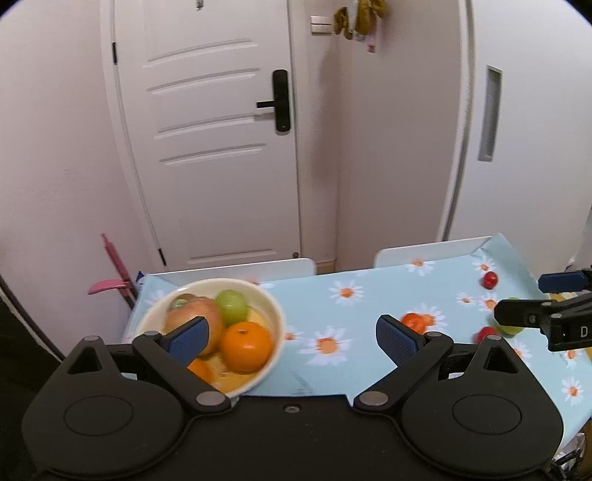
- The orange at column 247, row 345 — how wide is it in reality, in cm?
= 5.7
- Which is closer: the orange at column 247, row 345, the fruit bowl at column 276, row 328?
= orange
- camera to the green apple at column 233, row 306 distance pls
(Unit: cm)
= 34.1
